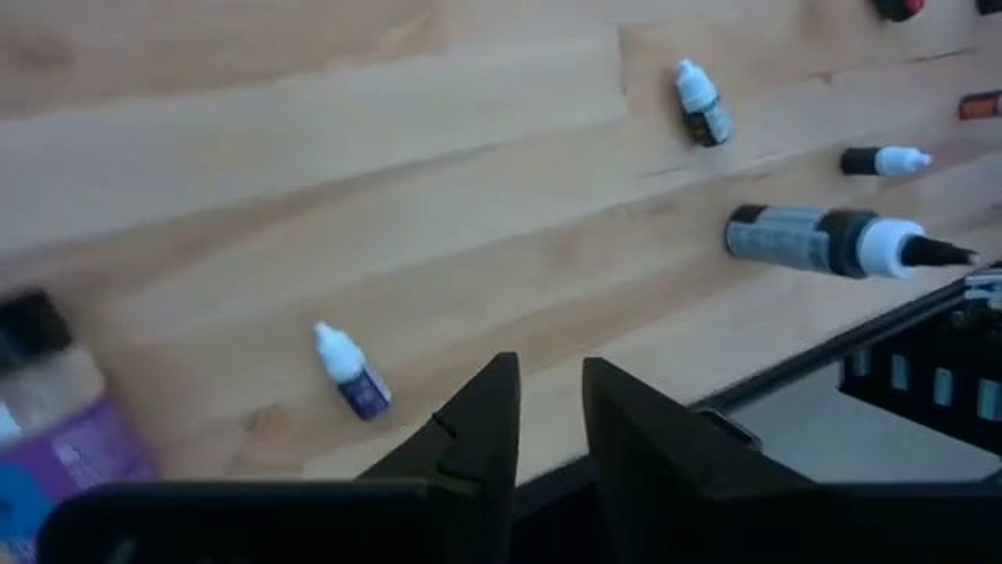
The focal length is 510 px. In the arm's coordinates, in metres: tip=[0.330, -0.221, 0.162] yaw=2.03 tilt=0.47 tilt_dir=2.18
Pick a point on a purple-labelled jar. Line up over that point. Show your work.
Purple-labelled jar: pixel (72, 455)
Going straight down, the gripper lands at: (386, 249)
Offset right in the picture ≈ -0.119 m
Offset up in the picture ≈ -0.051 m
Picture right, in the arm's axes = (cos(yaw), sin(yaw)) = (cos(2.03), sin(2.03)) = (-0.443, 0.896)
Picture up, in the arm's axes = (-sin(yaw), cos(yaw)) = (-0.896, -0.443)
Move = offset right × picture right + offset up × picture up = -0.119 × (-0.443, 0.896) + (-0.051) × (-0.896, -0.443) = (0.098, -0.084) m
Goal = tip + move = (0.330, -0.221) + (0.098, -0.084) = (0.428, -0.305) m
Length of the move = √(0.098² + (-0.084)²) = 0.129 m
Already lined up (within 0.02 m)? 0.129 ≥ 0.02, so no
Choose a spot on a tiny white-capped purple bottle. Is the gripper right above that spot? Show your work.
Tiny white-capped purple bottle: pixel (354, 373)
Going straight down, the gripper lands at: (386, 249)
Offset right in the picture ≈ -0.023 m
Offset up in the picture ≈ -0.050 m
Picture right, in the arm's axes = (cos(yaw), sin(yaw)) = (cos(2.03), sin(2.03)) = (-0.443, 0.896)
Picture up, in the arm's axes = (-sin(yaw), cos(yaw)) = (-0.896, -0.443)
Move = offset right × picture right + offset up × picture up = -0.023 × (-0.443, 0.896) + (-0.050) × (-0.896, -0.443) = (0.055, 0.002) m
Goal = tip + move = (0.330, -0.221) + (0.055, 0.002) = (0.385, -0.219) m
Length of the move = √(0.055² + 0.002²) = 0.055 m
Lined up (within 0.02 m)? 0.055 ≥ 0.02, so no
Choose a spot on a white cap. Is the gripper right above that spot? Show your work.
White cap: pixel (886, 248)
Going straight down, the gripper lands at: (386, 249)
Offset right in the picture ≈ 0.205 m
Offset up in the picture ≈ 0.002 m
Picture right, in the arm's axes = (cos(yaw), sin(yaw)) = (cos(2.03), sin(2.03)) = (-0.443, 0.896)
Picture up, in the arm's axes = (-sin(yaw), cos(yaw)) = (-0.896, -0.443)
Move = offset right × picture right + offset up × picture up = 0.205 × (-0.443, 0.896) + 0.002 × (-0.896, -0.443) = (-0.093, 0.183) m
Goal = tip + move = (0.330, -0.221) + (-0.093, 0.183) = (0.237, -0.038) m
Length of the move = √((-0.093)² + 0.183²) = 0.205 m
Lined up (within 0.02 m)? 0.205 ≥ 0.02, so no
